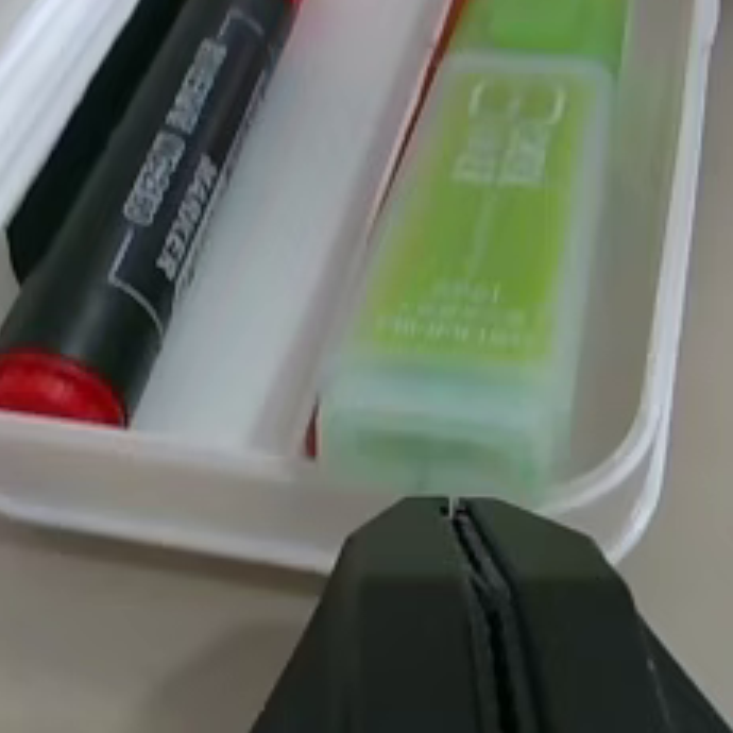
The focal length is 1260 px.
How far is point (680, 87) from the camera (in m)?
0.174
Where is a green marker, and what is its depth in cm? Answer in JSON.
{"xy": [454, 368], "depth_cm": 12.9}
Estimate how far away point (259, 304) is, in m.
0.170
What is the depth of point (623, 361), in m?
0.150
